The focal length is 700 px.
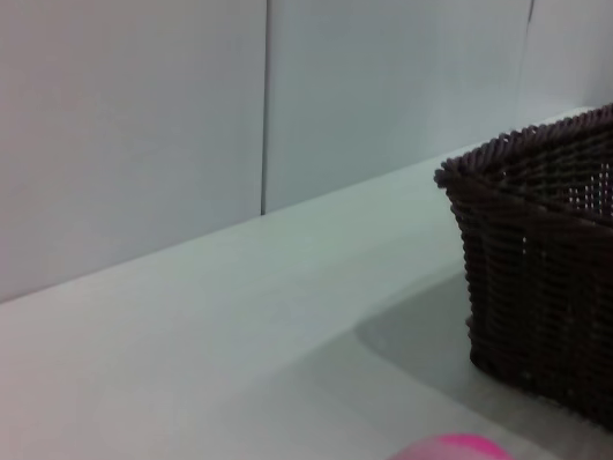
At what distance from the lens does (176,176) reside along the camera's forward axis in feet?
1.619

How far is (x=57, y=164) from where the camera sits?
1.394 feet

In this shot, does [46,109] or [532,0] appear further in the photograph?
[532,0]

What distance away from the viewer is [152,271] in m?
0.487

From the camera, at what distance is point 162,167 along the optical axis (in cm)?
48.2

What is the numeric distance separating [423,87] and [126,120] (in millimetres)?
319

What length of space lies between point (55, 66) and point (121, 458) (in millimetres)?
221

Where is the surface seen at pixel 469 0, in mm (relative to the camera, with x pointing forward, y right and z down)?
(670, 154, -217)

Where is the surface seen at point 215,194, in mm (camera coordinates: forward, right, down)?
(526, -68, -26)

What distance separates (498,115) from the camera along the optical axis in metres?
0.786

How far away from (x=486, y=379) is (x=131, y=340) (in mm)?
204

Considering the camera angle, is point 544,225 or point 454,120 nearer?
point 544,225

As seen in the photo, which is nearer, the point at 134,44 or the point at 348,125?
the point at 134,44

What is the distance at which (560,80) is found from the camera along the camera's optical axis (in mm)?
863

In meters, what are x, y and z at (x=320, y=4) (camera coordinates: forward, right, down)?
(0.534, 0.010, -0.171)

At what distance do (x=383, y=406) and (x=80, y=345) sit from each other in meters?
0.175

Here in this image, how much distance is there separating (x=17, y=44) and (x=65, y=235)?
0.122 m

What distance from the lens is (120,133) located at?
0.449m

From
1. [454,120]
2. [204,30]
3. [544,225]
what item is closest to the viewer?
[544,225]

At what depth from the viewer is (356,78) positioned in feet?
1.945

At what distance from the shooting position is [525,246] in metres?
0.345

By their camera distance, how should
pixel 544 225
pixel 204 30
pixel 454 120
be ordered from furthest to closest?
1. pixel 454 120
2. pixel 204 30
3. pixel 544 225

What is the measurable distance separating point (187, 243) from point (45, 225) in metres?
0.116
